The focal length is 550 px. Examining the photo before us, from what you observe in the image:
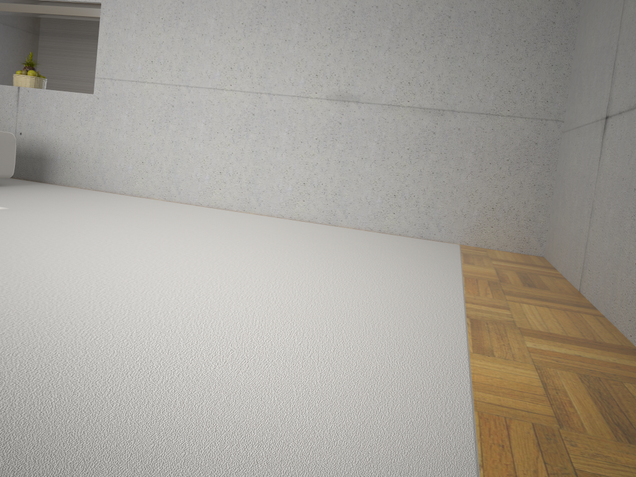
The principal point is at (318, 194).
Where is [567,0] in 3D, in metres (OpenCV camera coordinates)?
(2.12, -1.65, 4.67)

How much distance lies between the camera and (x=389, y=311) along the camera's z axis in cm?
248

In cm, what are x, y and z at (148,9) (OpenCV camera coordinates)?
(-173, -189, 561)

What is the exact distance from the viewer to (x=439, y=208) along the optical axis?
5.00 meters

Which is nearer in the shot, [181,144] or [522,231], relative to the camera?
[522,231]

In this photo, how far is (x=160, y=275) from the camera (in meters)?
2.64

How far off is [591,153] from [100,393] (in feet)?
10.9

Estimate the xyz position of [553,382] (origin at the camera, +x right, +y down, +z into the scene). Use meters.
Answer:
(0.79, 0.63, 1.84)

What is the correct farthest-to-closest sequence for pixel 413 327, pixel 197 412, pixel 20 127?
1. pixel 20 127
2. pixel 413 327
3. pixel 197 412

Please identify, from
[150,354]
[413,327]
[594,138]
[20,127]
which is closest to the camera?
[150,354]

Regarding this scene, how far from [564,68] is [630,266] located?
263 cm

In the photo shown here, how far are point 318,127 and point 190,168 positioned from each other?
1388mm

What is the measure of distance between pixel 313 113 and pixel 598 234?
2.83 metres

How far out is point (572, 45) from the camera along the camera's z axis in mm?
4672

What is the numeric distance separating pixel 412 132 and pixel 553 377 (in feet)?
11.0

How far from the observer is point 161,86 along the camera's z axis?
5.61m

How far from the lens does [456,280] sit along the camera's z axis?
3345 millimetres

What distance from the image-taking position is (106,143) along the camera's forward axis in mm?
5792

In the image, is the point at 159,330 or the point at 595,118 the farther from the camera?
the point at 595,118

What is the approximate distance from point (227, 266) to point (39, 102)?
4145 millimetres

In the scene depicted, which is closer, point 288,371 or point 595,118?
point 288,371

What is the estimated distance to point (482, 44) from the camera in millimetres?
4845

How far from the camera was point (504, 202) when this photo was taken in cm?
486
